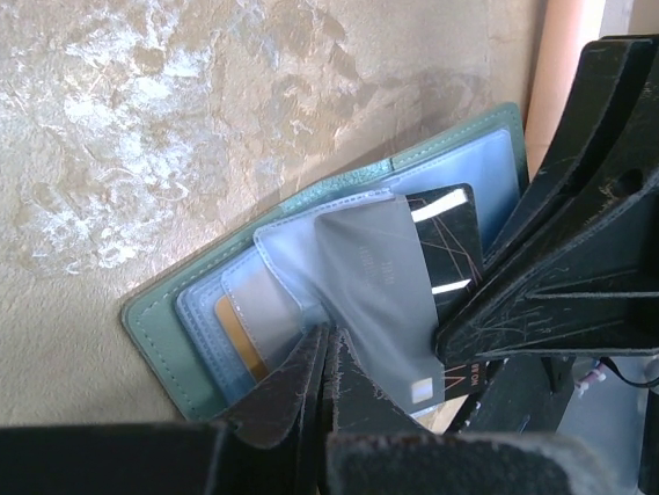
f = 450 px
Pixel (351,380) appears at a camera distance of 9.6 cm.
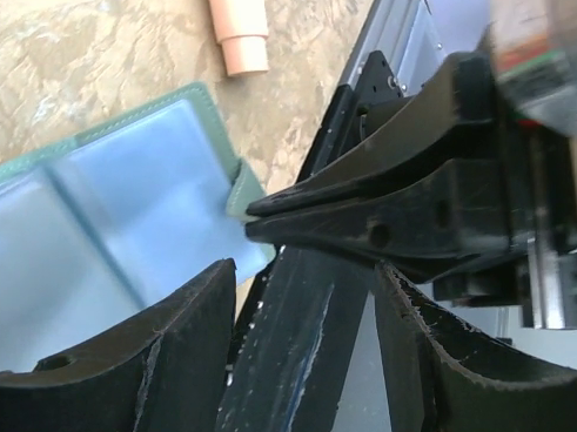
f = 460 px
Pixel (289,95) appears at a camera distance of 33.5 cm.
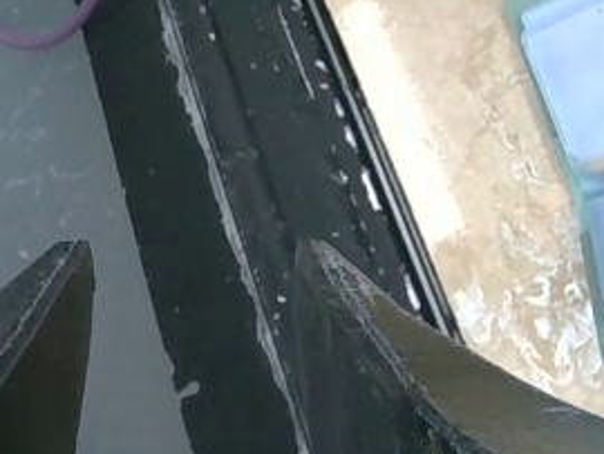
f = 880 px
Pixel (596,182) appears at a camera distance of 30.2 cm.
